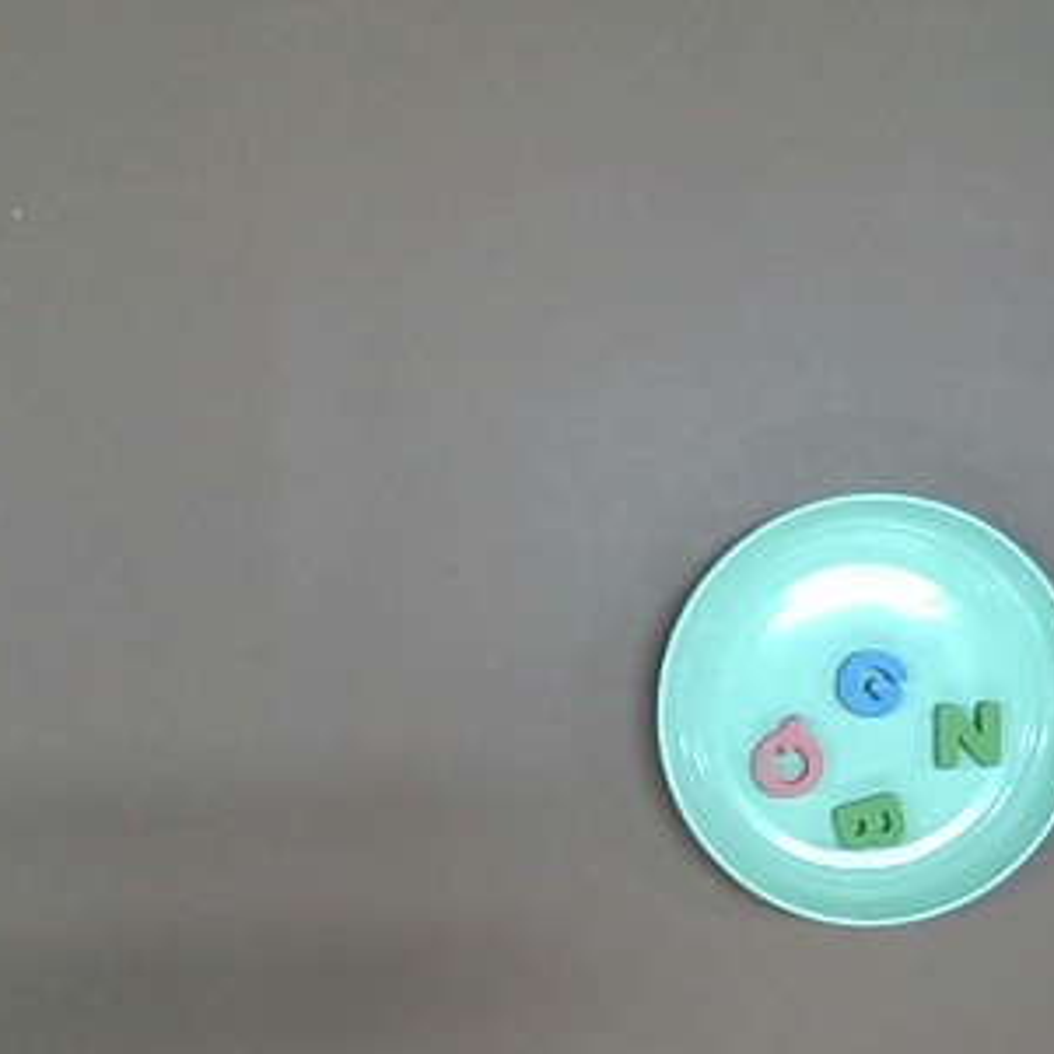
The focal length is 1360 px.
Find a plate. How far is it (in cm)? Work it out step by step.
Pixel: (870, 688)
Edge pixels: (873, 495), (873, 926)
Size in the image = 926 - 495 = 431 px
Actual size ~ 19.8 cm
Depth = focal length * actual size / size in the image = 1360 * 19.8 / 431 = 62.5 cm
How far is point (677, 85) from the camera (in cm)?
61.6
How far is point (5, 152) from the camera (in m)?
0.613
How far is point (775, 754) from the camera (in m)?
0.634
